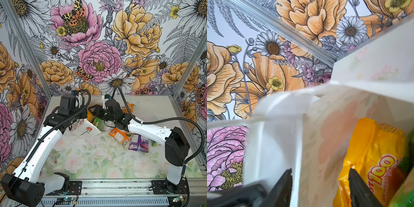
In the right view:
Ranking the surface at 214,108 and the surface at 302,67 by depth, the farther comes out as the surface at 302,67.
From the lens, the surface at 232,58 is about 18.7 in away.
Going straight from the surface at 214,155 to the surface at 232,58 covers 13.4 in.
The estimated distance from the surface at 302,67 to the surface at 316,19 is 7.8 in.
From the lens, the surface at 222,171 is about 17.4 in away.
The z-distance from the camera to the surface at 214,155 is 17.2 in.
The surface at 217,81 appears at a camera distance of 17.8 in.
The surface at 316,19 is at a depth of 18.6 in.
